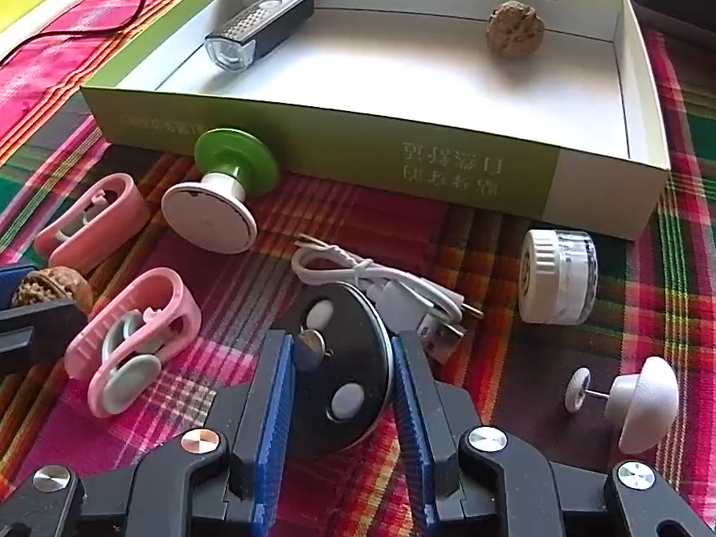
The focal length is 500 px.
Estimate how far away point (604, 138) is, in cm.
18.3
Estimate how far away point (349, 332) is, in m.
0.116
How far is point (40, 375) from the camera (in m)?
0.146
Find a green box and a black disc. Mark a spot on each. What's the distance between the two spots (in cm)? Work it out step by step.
Green box: pixel (390, 94), depth ~ 22.0 cm
Black disc: pixel (341, 395), depth ~ 11.1 cm
Offset across the image ~ 10.1 cm
Depth offset = 22.0 - 11.1 = 10.9 cm
Distance = sqrt(offset across the image**2 + depth offset**2) = sqrt(10.1**2 + 10.9**2) = 14.9 cm
